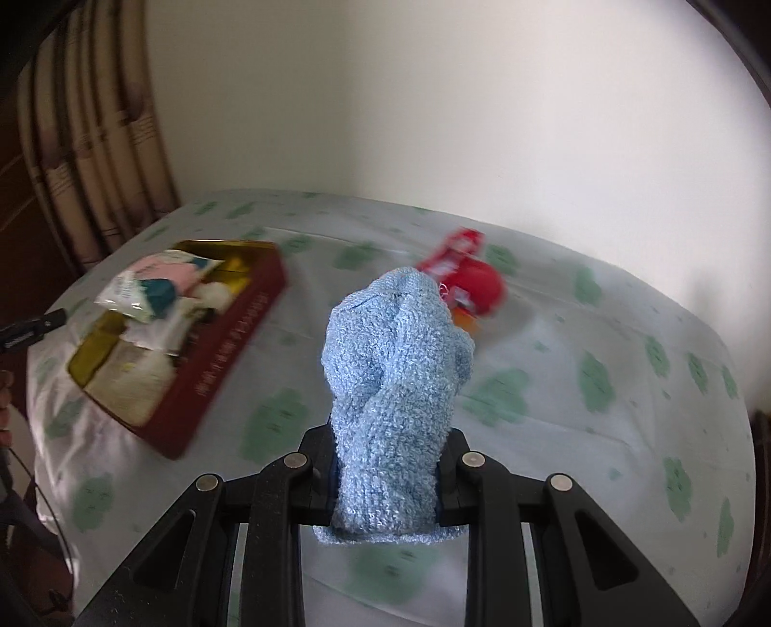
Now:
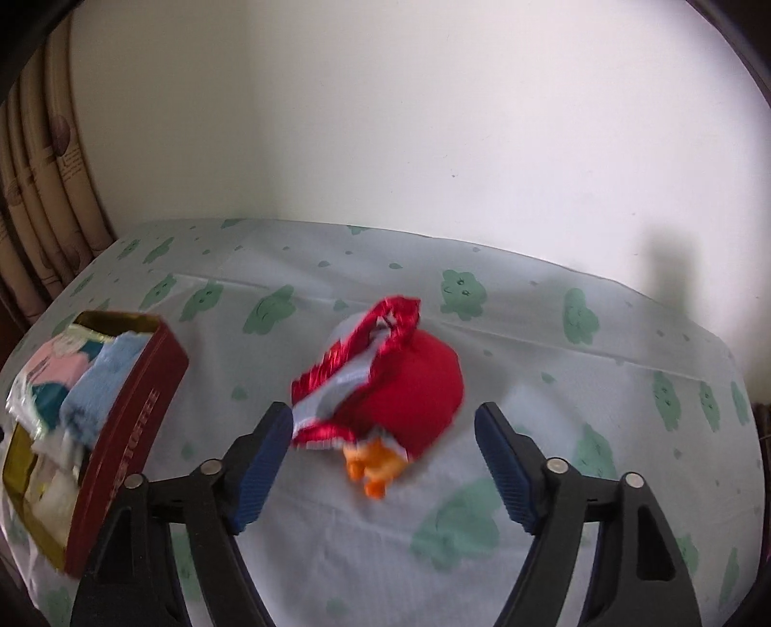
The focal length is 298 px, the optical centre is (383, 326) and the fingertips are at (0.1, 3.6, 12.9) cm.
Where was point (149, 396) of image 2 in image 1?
[258, 297]
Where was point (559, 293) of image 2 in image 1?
[573, 269]
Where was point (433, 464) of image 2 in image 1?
[479, 355]
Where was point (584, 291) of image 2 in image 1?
[592, 270]
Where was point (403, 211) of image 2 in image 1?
[459, 200]
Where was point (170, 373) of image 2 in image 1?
[276, 286]
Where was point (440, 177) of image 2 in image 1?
[489, 175]
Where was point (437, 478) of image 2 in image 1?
[481, 364]
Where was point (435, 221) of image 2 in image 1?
[484, 209]
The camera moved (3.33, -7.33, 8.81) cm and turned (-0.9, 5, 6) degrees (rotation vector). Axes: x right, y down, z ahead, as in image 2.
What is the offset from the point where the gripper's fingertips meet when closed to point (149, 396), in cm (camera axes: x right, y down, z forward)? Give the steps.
In image 1: (258, 297)
Lens distortion: too large to triangulate
Depth by eye ≈ 17.2 cm
Right of the camera ≈ -18.1 cm
Down from the camera ≈ 5.3 cm
Offset = (right, down, depth) − fingertips = (-18.1, 5.3, 17.2) − (0.1, 3.6, 12.9) = (-18.2, 1.7, 4.3) cm
If I closed now, would that point be between the fingertips? no
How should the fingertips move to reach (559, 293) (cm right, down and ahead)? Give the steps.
In image 1: (573, 269)
Lens distortion: too large to triangulate
Depth by eye ≈ 27.1 cm
Right of the camera ≈ 18.3 cm
Down from the camera ≈ -3.4 cm
Offset = (right, down, depth) − fingertips = (18.3, -3.4, 27.1) − (0.1, 3.6, 12.9) = (18.2, -7.0, 14.2) cm
If I closed now, would that point be between the fingertips? no
